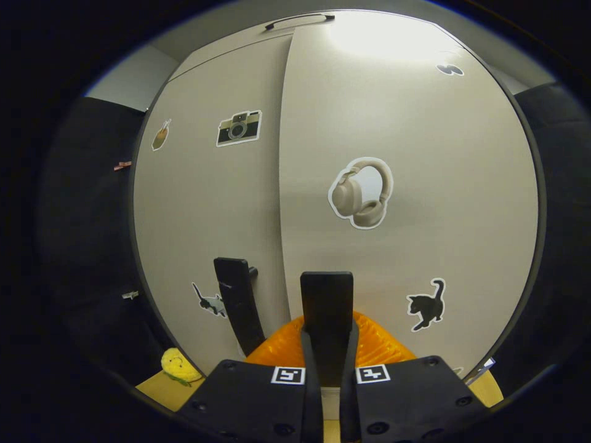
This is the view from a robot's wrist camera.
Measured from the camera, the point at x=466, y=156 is 4 in away.
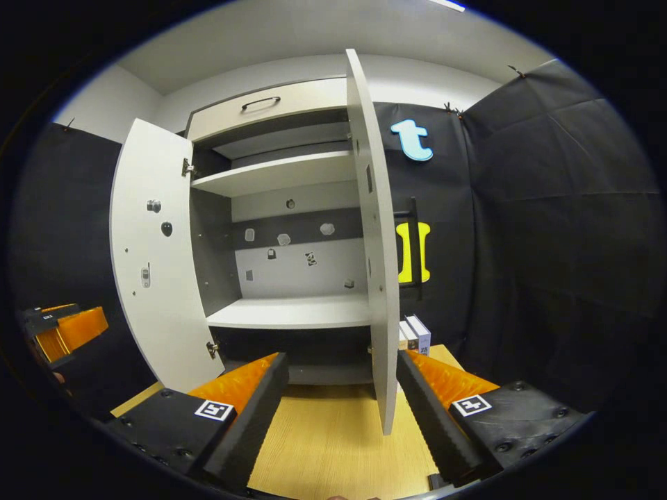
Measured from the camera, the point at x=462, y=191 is 33 in away.
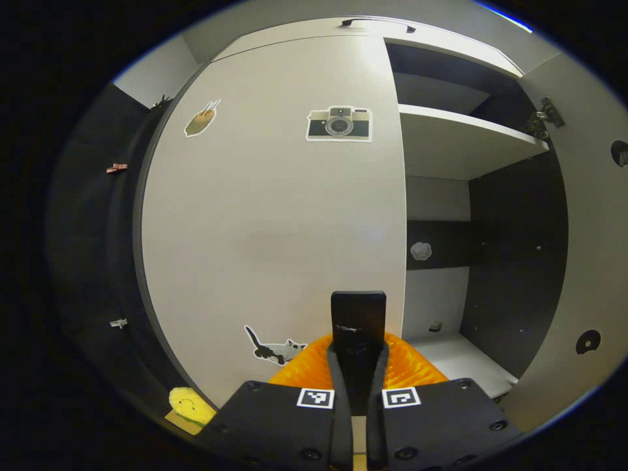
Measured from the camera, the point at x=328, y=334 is 6 in away.
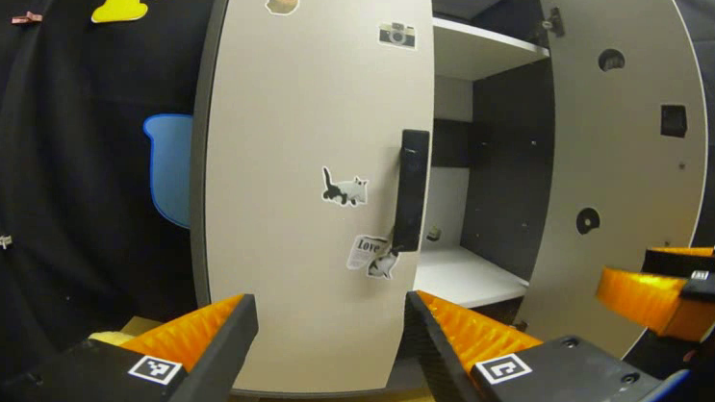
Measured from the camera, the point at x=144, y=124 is 23 in away.
